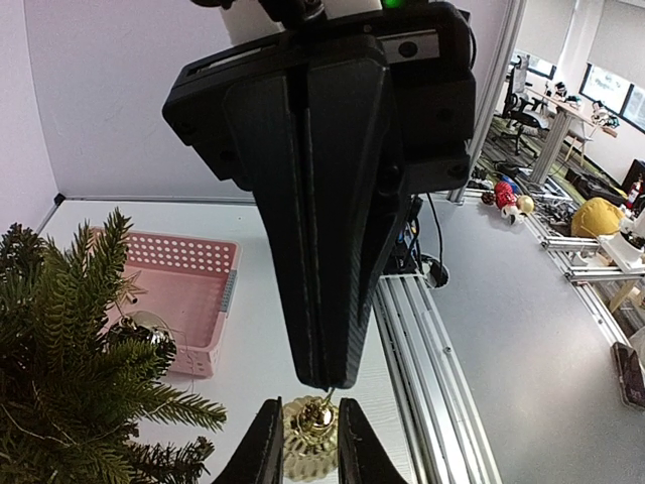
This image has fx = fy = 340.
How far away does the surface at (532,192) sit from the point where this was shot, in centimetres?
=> 294.4
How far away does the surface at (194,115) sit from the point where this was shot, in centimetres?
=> 10.1
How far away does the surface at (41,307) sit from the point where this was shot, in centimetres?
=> 12.2
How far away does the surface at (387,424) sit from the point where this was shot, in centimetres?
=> 41.3
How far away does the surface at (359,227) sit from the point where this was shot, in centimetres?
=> 7.7
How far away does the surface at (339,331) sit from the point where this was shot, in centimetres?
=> 7.2
